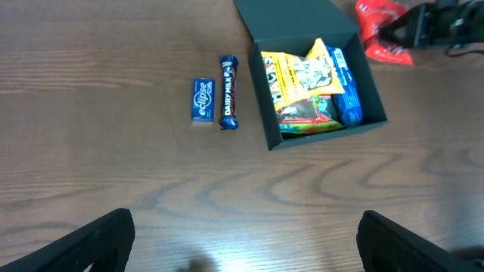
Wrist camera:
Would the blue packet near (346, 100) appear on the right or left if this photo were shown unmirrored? right
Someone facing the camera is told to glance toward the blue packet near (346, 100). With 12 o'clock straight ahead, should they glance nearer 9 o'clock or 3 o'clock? 9 o'clock
